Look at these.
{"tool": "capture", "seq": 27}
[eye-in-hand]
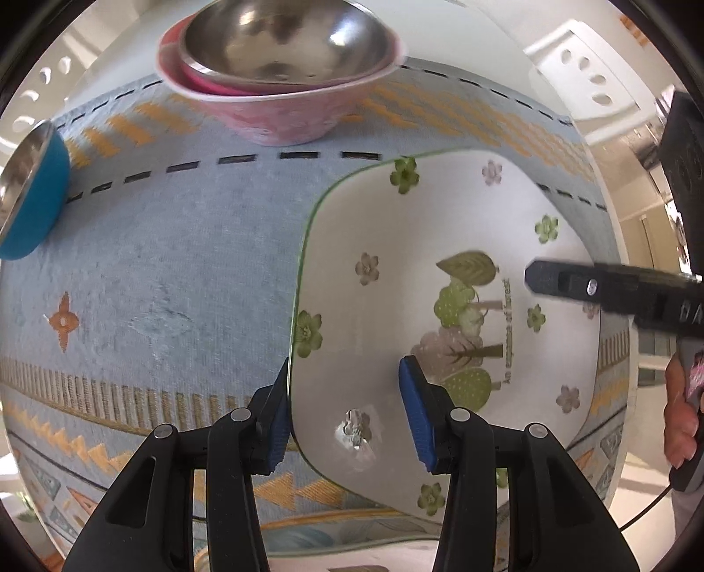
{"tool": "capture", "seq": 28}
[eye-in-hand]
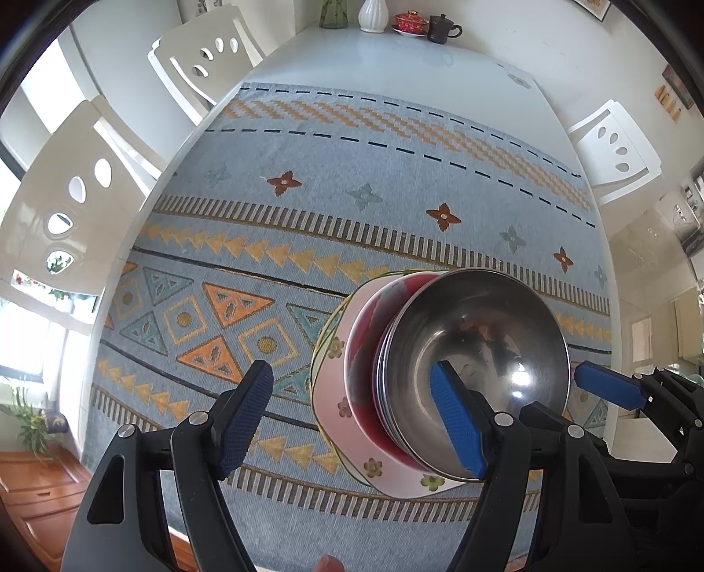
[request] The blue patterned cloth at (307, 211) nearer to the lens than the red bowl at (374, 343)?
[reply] nope
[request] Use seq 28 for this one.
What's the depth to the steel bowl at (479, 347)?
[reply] 156mm
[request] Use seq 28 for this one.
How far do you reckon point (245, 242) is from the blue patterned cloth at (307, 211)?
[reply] 78mm
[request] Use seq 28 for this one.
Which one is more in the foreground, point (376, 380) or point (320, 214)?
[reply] point (376, 380)
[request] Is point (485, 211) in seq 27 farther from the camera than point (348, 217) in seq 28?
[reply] nope
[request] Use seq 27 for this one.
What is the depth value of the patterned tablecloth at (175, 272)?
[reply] 129mm
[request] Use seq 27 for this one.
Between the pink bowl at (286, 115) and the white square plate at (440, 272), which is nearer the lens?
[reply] the pink bowl
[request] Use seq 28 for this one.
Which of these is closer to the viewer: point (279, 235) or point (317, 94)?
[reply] point (279, 235)
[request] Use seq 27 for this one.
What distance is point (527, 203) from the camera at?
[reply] 143mm
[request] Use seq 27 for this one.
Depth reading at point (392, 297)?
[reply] 135mm
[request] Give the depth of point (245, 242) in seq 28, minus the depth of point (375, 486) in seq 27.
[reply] 173mm
